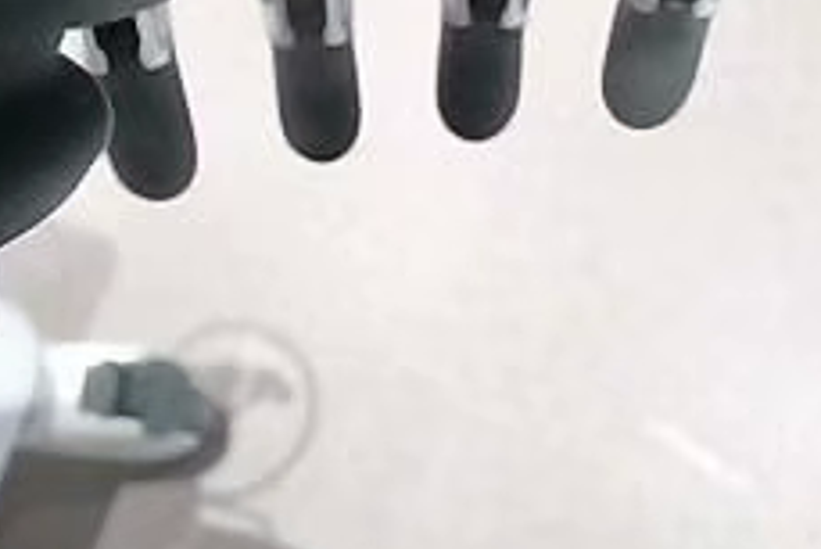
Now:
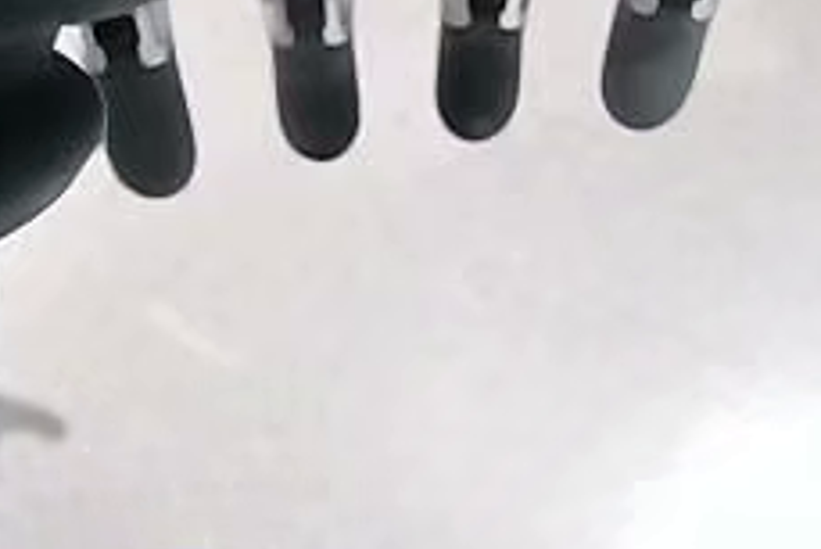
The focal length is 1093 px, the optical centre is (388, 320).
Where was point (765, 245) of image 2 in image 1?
out of view
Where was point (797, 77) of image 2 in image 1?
out of view
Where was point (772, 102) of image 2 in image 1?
out of view
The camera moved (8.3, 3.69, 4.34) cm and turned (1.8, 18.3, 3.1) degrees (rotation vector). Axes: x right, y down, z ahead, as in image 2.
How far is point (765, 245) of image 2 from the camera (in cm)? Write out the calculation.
Match in image 1: out of view, so can't triangulate
Depth ≈ 53.5 cm
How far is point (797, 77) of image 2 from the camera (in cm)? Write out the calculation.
Match in image 1: out of view, so can't triangulate
Depth ≈ 54.7 cm
